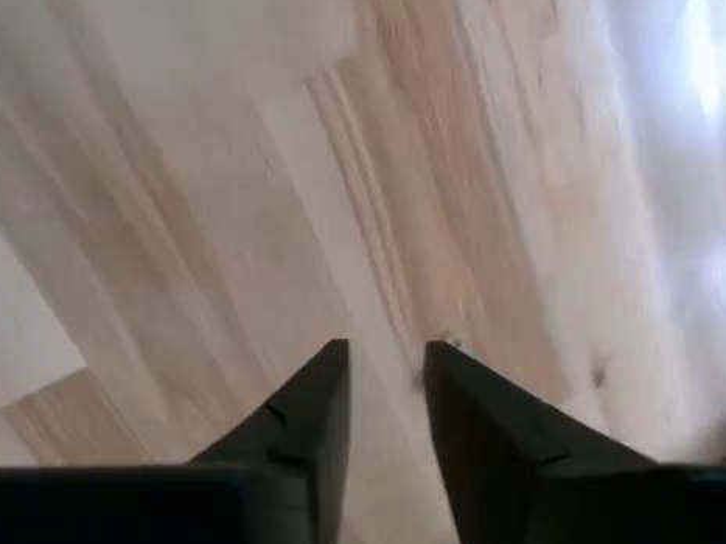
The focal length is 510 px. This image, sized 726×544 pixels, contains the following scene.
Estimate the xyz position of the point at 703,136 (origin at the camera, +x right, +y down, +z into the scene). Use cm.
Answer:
(14.5, -5.8, 21.8)

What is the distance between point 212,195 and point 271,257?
0.094 feet

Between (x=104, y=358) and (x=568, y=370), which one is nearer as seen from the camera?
(x=104, y=358)

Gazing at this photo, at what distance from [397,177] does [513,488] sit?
0.435 ft

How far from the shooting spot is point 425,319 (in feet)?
0.651

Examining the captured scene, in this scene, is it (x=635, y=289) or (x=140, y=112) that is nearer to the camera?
(x=140, y=112)

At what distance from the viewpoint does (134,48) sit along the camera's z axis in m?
0.147

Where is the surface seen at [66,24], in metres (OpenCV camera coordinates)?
(-0.085, -0.071, 0.140)

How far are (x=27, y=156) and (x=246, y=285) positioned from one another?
0.076 meters

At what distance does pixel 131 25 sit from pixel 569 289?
189 millimetres

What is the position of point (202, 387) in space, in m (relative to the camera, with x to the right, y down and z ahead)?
(-0.057, 0.041, 0.178)

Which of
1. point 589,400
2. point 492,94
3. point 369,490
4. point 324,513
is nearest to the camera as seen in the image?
point 324,513

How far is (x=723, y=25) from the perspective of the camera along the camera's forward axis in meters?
0.208

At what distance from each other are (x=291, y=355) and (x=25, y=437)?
0.304 feet

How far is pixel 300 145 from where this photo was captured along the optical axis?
0.168m

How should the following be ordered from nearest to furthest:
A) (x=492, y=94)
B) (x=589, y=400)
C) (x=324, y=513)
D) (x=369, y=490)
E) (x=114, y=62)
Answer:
(x=324, y=513) → (x=114, y=62) → (x=492, y=94) → (x=369, y=490) → (x=589, y=400)

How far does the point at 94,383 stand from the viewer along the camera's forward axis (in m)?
0.166

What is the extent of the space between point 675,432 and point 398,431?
152 mm

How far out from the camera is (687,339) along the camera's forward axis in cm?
24.4

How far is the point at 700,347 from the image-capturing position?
248 millimetres

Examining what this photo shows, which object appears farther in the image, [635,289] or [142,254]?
[635,289]

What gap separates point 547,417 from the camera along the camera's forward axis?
0.232 ft

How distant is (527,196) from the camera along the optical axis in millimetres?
199
